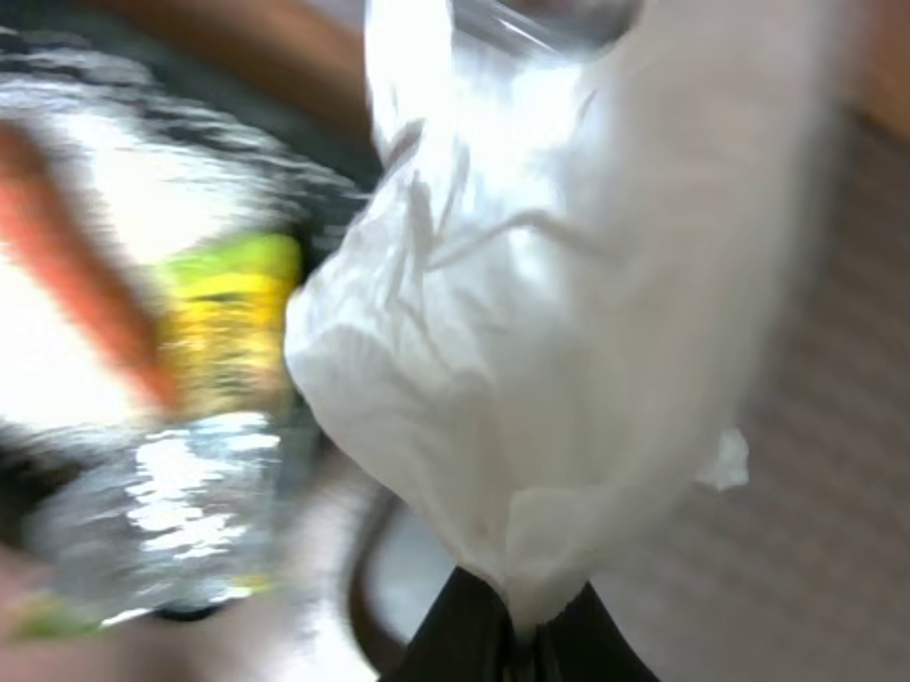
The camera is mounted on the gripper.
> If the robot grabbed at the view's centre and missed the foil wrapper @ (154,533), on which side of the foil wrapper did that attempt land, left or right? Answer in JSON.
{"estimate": "right"}
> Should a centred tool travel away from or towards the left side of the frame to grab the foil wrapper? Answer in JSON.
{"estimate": "towards"}
